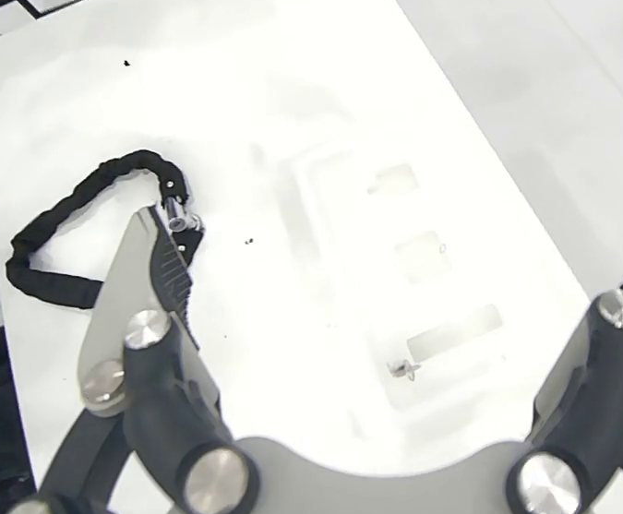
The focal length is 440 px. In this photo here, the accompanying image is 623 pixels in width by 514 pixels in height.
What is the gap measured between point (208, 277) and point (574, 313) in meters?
0.40

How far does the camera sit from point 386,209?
1.576 ft

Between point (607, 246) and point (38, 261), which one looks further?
point (607, 246)

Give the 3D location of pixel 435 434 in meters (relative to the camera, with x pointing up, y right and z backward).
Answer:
(-0.175, 0.121, -0.452)

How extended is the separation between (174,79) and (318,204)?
28.8 cm

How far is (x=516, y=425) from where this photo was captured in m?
0.44

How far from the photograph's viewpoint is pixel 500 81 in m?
1.15

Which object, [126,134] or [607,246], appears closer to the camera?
[126,134]

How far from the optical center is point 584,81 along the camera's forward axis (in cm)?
109.3

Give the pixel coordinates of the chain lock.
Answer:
(65, 199)

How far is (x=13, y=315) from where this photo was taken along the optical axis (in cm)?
57.4

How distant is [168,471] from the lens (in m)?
0.07

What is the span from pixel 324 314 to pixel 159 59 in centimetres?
41.9

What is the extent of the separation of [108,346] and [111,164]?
51.9 centimetres

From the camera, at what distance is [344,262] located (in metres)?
0.47

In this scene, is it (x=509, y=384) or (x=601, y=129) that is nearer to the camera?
(x=509, y=384)

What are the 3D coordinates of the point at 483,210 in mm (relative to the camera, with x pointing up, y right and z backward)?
(48, 183, -457)

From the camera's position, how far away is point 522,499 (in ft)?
0.19
